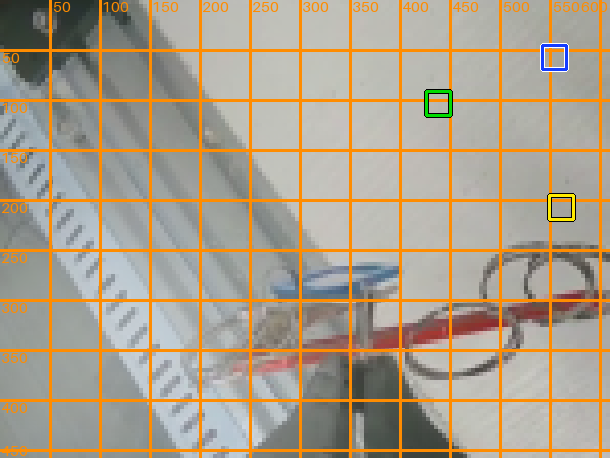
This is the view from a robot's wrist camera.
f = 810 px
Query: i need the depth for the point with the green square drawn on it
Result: 34.1 centimetres
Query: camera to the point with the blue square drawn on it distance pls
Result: 31.7 centimetres
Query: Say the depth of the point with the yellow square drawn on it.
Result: 31.5 centimetres
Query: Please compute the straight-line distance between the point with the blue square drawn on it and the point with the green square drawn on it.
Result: 5.1 centimetres
